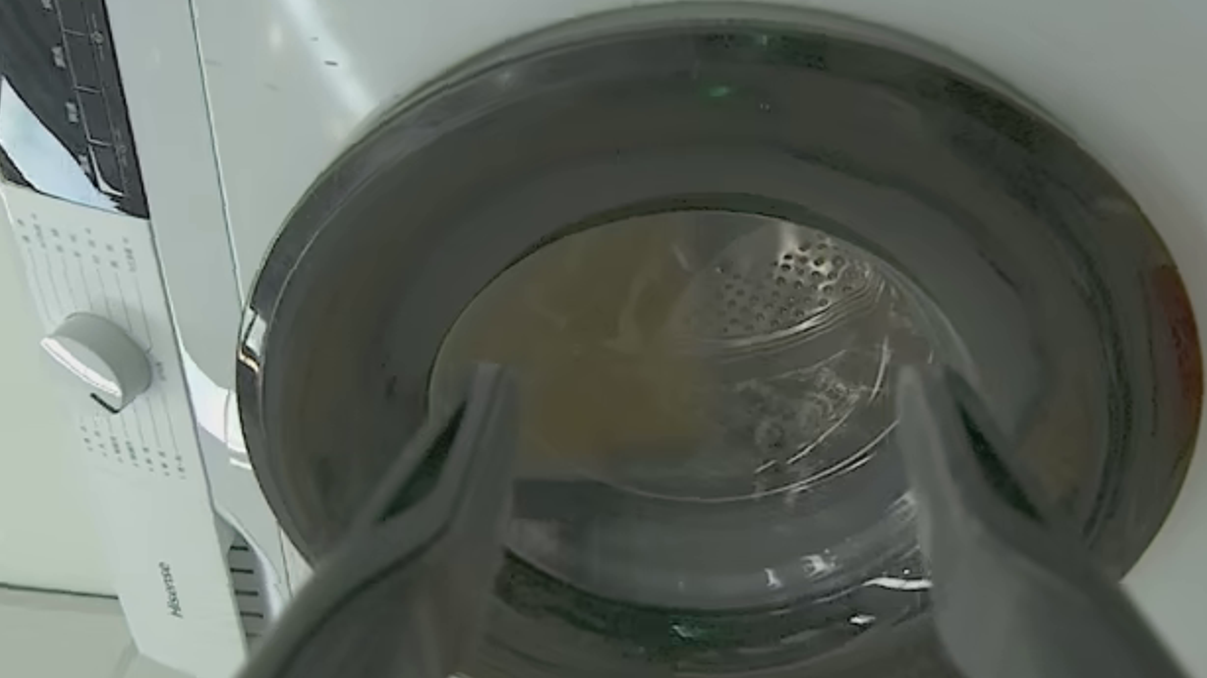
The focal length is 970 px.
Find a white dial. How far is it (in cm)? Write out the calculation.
Pixel: (93, 344)
Opposite edges: (64, 321), (138, 394)
Size in the image = √((138 - 64)² + (394 - 321)²) = 104 px
True size ≈ 5.3 cm
Depth = focal length × true size / size in the image = 970 × 5.3 / 104 = 49.4 cm
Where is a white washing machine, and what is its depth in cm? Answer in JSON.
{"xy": [704, 69], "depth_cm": 37.4}
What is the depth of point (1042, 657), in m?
0.076
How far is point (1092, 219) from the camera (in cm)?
41.7
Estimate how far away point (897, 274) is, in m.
0.471
